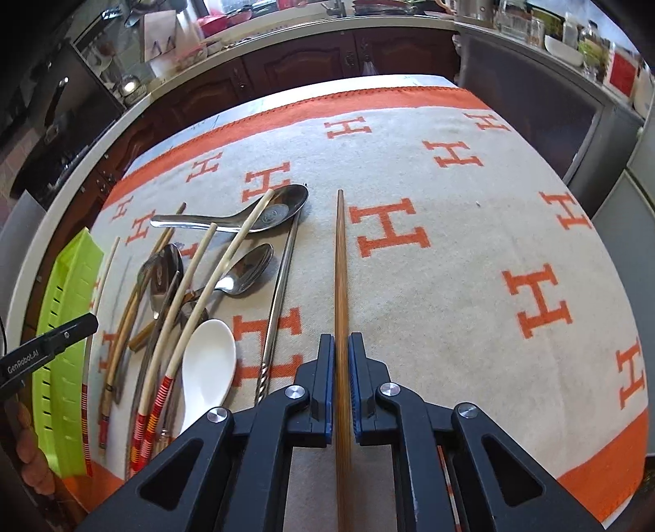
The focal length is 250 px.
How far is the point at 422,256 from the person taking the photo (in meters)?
0.150

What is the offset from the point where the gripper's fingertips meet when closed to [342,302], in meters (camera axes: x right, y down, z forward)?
(0.001, -0.025, 0.012)

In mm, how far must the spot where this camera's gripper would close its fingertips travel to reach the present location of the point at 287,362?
31

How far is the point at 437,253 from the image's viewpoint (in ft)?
0.489

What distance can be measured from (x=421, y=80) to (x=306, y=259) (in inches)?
15.30

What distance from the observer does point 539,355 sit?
10.7 cm

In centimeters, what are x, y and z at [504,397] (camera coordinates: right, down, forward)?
(8.9, 6.3, 10.3)

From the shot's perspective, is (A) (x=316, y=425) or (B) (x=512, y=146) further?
(B) (x=512, y=146)

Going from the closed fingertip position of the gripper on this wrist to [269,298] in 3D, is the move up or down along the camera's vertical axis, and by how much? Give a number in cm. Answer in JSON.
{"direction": "up", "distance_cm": 2.5}

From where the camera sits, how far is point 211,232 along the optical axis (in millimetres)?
159

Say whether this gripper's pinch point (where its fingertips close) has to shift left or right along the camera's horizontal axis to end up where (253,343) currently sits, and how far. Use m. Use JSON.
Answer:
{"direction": "left", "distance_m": 0.052}

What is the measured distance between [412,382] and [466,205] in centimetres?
13.1

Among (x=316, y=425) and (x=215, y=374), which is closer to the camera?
(x=316, y=425)

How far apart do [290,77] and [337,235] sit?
80.1cm

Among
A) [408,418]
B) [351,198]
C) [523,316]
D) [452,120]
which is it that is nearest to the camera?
[408,418]

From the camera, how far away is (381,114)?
242 millimetres

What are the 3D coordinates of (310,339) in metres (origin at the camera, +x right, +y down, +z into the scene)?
(-0.016, 0.033, 0.137)

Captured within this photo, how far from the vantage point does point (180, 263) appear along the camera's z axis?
157 mm

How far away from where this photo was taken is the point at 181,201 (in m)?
0.226

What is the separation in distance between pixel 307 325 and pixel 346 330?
0.024m

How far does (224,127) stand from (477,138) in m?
0.345

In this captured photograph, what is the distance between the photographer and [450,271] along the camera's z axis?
0.142m

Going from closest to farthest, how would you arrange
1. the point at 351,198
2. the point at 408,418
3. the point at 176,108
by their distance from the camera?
the point at 408,418 → the point at 351,198 → the point at 176,108

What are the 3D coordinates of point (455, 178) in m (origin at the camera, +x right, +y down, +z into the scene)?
(0.095, -0.084, 0.177)

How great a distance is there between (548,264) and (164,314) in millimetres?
274

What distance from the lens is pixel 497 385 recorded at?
10.7 centimetres
